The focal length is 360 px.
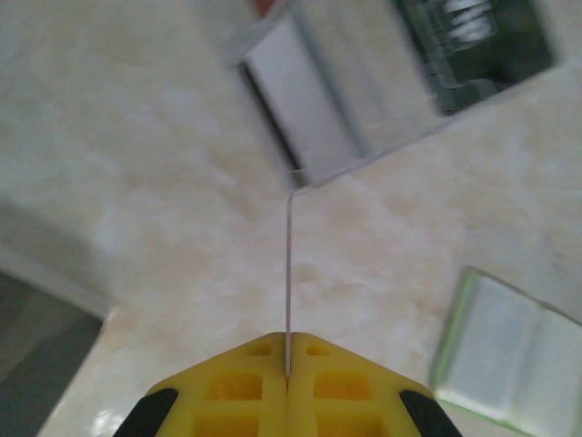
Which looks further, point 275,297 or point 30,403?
point 275,297

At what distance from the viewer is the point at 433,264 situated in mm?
270

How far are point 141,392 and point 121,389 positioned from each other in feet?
0.037

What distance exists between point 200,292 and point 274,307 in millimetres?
48

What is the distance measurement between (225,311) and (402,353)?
0.134 metres

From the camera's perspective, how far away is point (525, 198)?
0.990 feet

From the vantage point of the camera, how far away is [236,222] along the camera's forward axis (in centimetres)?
22.6

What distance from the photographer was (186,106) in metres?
0.219

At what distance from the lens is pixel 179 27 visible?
22.0cm

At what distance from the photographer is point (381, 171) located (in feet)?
0.851

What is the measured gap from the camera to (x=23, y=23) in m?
0.194

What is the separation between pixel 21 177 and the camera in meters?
0.191

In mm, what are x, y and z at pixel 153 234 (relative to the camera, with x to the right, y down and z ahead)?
(-78, 8, 210)

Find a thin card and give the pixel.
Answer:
(288, 274)

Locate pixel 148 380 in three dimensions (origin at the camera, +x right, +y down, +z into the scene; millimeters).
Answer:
(-80, 92, 207)

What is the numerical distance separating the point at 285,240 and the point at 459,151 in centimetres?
16.1

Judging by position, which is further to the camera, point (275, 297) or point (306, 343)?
point (275, 297)

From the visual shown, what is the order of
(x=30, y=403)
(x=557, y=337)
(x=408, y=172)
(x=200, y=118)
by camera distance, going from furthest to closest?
(x=557, y=337)
(x=408, y=172)
(x=200, y=118)
(x=30, y=403)
